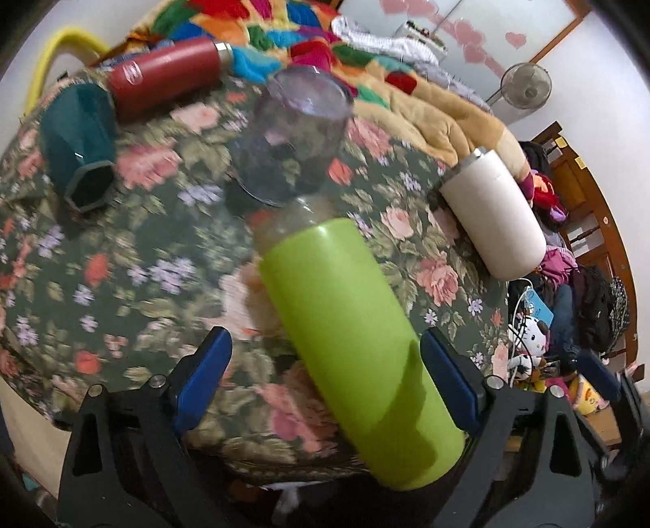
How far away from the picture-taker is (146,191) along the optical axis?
0.14m

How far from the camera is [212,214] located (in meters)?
0.16

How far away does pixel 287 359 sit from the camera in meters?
0.15

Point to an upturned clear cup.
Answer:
(293, 138)

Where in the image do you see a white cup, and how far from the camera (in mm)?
(496, 211), 202 mm

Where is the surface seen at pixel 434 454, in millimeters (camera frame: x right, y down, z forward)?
(58, 102, 93)

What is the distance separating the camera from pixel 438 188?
0.27 m

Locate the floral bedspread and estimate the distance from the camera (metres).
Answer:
[154, 260], 0.134 metres

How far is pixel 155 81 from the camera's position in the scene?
0.434 ft

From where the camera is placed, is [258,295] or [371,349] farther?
[258,295]

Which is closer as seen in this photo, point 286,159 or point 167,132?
point 286,159

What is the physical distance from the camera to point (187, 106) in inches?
7.15

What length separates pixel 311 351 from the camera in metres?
0.12

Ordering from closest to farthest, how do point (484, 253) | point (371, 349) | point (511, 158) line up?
point (371, 349), point (484, 253), point (511, 158)

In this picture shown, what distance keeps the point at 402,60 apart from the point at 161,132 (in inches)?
28.73

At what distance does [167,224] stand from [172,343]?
7.9 centimetres

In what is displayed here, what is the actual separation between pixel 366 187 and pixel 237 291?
147 millimetres

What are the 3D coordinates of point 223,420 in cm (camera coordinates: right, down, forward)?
(-6.2, 9.6, 11.9)

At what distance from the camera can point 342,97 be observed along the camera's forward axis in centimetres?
12.9

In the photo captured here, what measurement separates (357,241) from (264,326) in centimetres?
7.8

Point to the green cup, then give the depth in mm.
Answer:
(358, 345), 108 mm
